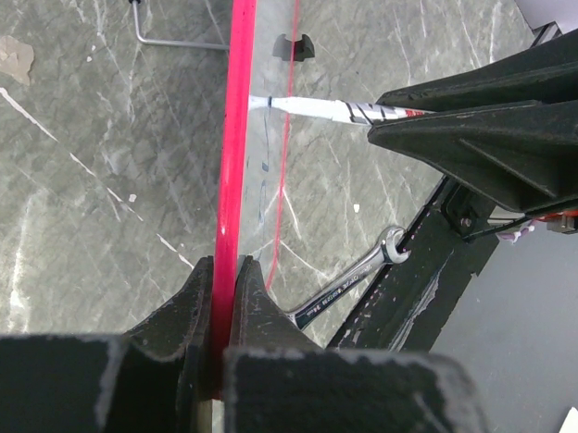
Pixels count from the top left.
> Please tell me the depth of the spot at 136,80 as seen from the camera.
approx. 13.2 inches
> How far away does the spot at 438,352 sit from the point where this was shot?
approx. 20.4 inches
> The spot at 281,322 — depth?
approx. 3.5 inches
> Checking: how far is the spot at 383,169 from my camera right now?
approx. 19.0 inches
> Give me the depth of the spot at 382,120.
approx. 7.3 inches
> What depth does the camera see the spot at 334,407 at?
approx. 1.3 inches
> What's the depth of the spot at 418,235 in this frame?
approx. 19.8 inches
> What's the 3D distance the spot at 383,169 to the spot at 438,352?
approx. 9.5 inches
